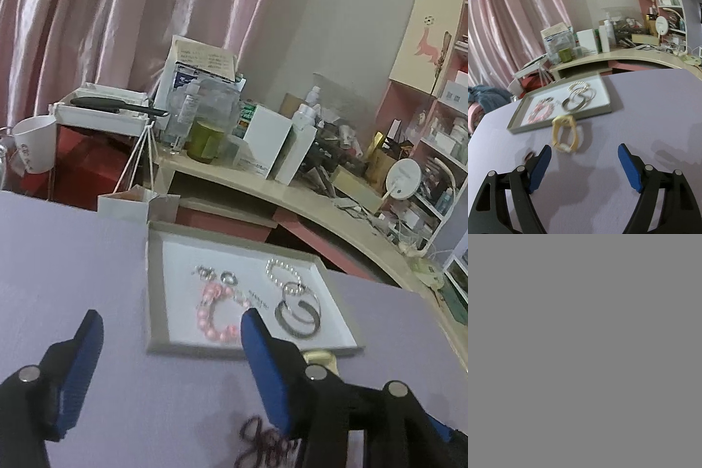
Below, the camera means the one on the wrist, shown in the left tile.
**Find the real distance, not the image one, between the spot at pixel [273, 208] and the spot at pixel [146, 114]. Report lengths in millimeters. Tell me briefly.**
Roughly 483 mm in a straight line.

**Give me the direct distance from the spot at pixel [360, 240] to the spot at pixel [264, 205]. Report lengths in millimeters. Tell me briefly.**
Roughly 311 mm.

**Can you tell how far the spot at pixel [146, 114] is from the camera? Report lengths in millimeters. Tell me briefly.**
Depth: 611 mm.

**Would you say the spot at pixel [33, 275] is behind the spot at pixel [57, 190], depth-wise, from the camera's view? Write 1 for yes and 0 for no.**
0

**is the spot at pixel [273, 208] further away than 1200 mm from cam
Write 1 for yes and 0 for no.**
0

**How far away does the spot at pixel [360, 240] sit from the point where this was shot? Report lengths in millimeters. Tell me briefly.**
It's about 816 mm away.

